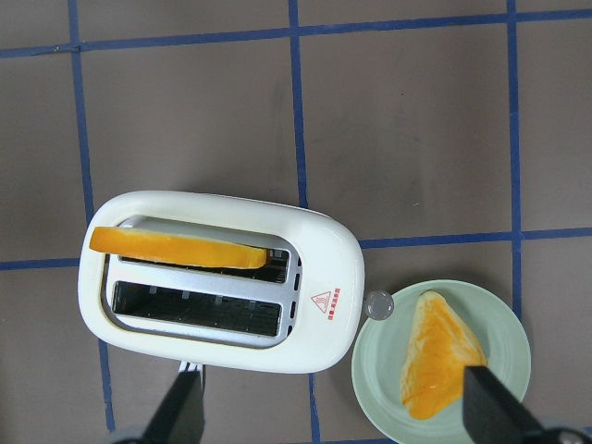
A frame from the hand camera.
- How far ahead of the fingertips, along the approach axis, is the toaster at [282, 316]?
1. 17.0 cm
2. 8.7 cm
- 1
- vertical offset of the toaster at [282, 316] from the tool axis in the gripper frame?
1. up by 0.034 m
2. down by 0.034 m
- 2
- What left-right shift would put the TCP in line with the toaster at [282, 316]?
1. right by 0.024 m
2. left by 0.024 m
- 2
